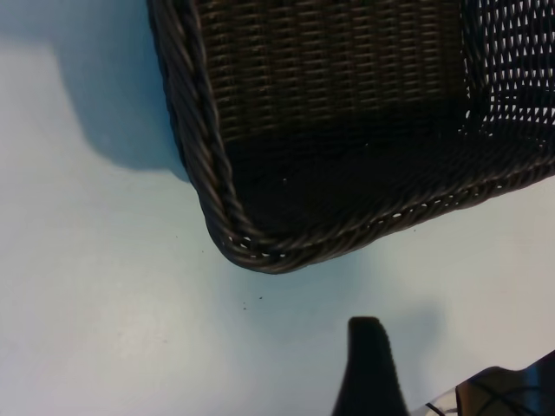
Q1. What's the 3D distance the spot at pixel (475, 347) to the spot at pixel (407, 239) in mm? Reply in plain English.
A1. Straight line: 118 millimeters.

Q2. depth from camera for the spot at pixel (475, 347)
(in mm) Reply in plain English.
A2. About 342 millimeters from the camera.

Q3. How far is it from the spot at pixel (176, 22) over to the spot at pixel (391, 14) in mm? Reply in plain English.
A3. They're about 149 millimeters apart.

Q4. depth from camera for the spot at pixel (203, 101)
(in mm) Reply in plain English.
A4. I'd say 155 millimeters.

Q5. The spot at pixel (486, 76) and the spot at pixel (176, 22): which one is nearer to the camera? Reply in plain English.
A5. The spot at pixel (176, 22) is nearer the lens.

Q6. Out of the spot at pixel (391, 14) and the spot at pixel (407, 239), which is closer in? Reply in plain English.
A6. The spot at pixel (391, 14) is closer.

